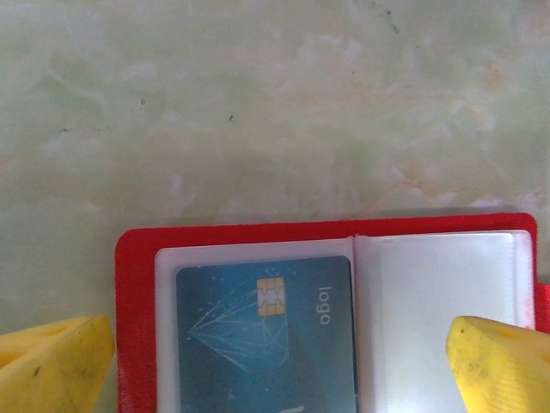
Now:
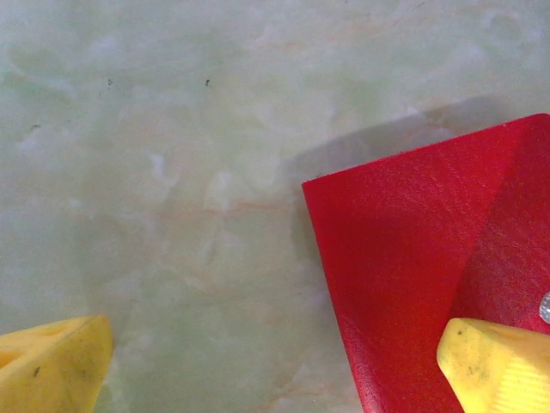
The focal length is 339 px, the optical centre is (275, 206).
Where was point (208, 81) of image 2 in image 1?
[232, 116]
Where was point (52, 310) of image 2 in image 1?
[51, 310]
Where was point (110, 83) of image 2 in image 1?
[143, 103]
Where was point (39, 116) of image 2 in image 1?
[69, 121]
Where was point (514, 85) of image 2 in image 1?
[471, 162]
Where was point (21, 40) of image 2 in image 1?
[65, 49]
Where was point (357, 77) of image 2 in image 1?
[355, 135]
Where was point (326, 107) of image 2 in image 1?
[328, 155]
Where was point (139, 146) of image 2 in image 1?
[162, 164]
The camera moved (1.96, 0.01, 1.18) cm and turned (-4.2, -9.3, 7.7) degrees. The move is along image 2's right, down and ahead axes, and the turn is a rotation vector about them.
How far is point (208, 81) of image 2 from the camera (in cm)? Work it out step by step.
Same point in image 1: (232, 116)
Lens distortion: small
With the camera's turn undone = (232, 116) rotated by (4.2, 9.3, -7.7) degrees = (273, 93)
Parallax in x = 273 - 208 = 65 px
Pixels from centre = 273 - 275 = -2 px
Depth = (focal length × move right - pixels from centre × move ahead) / parallax = (339 × 1.96 - (-2) × 1.18) / 65 = (664.44 - (-2.36)) / 65 = 666.8 / 65 = 10.3 cm
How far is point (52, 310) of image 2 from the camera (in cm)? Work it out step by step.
Same point in image 1: (51, 310)
Lens distortion: small
With the camera's turn undone = (51, 310) rotated by (4.2, 9.3, -7.7) degrees = (139, 299)
Parallax in x = 139 - 52 = 87 px
Pixels from centre = 139 - 275 = -136 px
Depth = (focal length × move right - pixels from centre × move ahead) / parallax = (339 × 1.96 - (-136) × 1.18) / 87 = (664.44 - (-160.48)) / 87 = 824.92 / 87 = 9.5 cm
